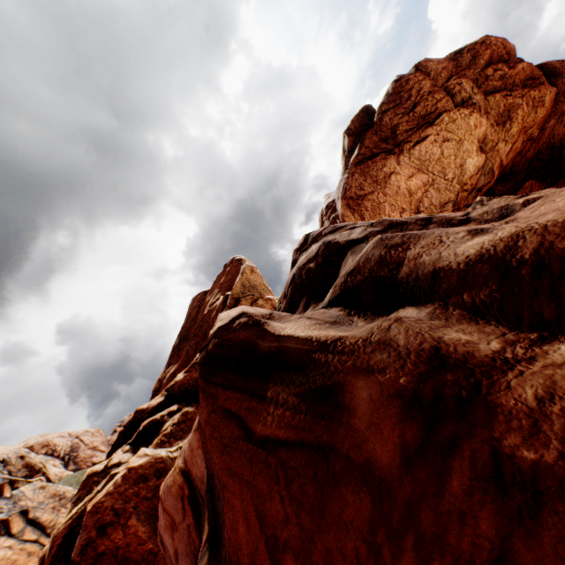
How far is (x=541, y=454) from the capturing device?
7.43 ft

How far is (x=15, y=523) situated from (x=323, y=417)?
120 feet

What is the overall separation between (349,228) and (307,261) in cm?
250

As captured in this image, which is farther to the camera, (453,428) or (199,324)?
(199,324)

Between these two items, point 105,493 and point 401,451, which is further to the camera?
point 105,493

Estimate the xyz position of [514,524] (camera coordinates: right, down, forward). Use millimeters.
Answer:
(1849, 1933, 2254)

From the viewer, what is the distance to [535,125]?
80.6 feet

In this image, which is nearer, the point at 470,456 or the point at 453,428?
the point at 470,456

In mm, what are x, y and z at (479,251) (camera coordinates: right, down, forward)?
(2818, -448, 4035)

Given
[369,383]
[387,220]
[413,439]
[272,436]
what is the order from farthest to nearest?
[387,220] → [272,436] → [369,383] → [413,439]

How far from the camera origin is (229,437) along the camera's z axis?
4215 mm

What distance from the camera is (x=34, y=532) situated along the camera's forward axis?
965 inches

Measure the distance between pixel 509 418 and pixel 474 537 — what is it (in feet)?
3.39

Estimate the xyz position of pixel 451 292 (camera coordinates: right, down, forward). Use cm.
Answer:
(243, 15, 406)

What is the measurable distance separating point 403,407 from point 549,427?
47.2 inches

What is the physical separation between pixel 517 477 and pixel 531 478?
10 centimetres

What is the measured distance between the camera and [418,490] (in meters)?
2.79

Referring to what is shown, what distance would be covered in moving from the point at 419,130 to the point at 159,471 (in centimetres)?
3035

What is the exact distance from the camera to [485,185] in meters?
26.2

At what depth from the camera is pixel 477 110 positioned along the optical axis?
24266mm

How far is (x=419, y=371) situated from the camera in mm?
3236

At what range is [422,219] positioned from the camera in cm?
832

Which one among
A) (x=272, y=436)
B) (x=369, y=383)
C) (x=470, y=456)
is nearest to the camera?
(x=470, y=456)
